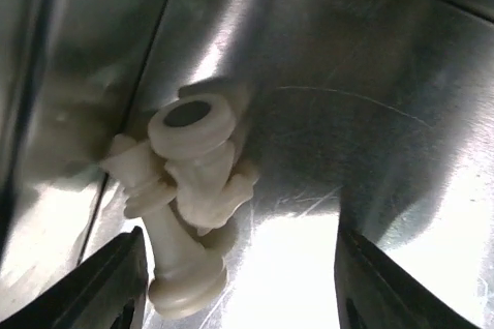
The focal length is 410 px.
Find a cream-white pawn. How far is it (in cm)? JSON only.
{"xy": [190, 272], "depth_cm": 8.8}
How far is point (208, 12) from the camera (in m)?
0.09
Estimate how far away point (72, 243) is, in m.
0.09
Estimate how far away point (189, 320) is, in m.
0.12
